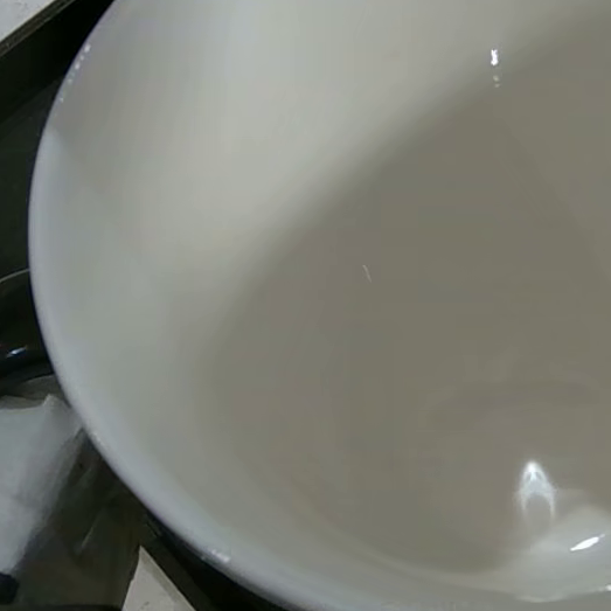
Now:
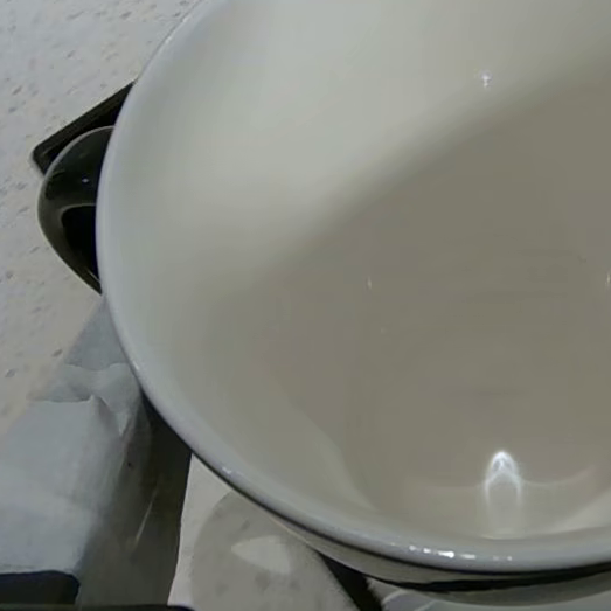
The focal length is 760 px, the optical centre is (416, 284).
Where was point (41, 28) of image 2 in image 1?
out of view
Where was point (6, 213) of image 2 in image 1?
out of view
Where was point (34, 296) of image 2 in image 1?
out of view
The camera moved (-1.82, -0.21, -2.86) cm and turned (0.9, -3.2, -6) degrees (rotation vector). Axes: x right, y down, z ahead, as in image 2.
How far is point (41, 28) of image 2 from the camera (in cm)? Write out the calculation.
Same point in image 1: out of view, so can't triangulate
Estimated depth ≈ 30.6 cm
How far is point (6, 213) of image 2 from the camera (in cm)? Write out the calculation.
Same point in image 1: out of view, so can't triangulate
Estimated depth ≈ 26.3 cm
